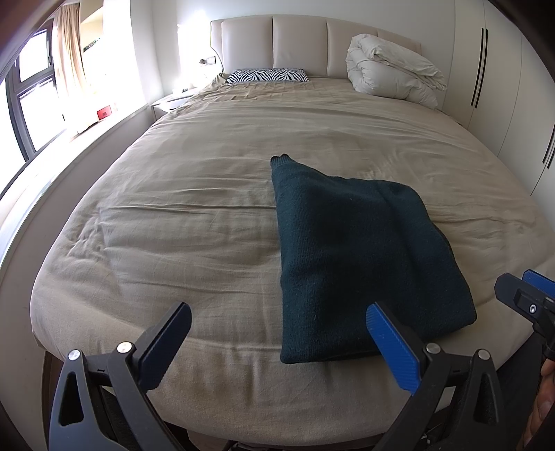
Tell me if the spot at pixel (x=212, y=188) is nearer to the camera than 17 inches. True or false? true
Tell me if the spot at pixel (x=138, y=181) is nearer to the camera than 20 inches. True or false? true
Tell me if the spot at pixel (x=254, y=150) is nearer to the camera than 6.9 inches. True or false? false
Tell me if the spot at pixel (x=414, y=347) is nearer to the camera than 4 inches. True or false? true
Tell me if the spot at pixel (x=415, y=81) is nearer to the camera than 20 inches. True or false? false
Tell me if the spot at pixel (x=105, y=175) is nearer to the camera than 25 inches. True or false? true
